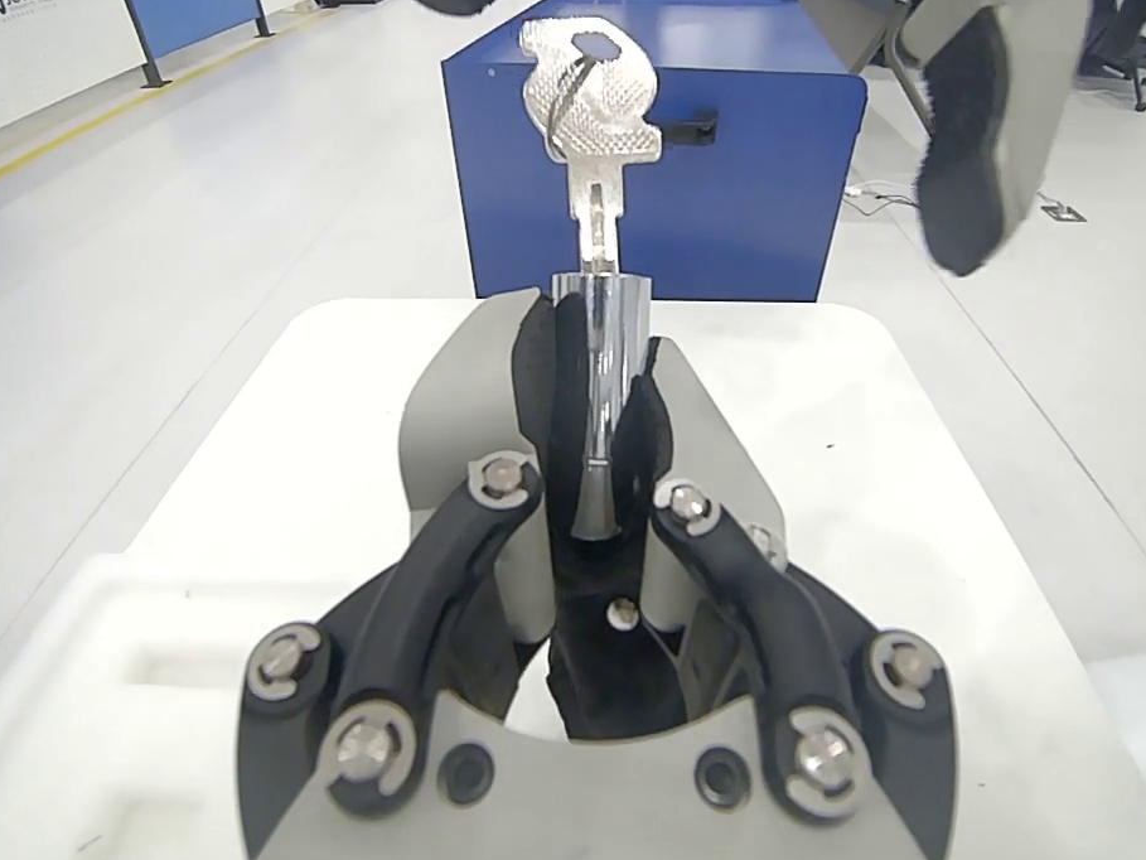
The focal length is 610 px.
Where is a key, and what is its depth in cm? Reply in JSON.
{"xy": [590, 88], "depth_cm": 11.9}
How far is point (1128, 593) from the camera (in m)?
1.036
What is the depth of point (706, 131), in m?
0.566
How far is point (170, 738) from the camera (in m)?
0.275
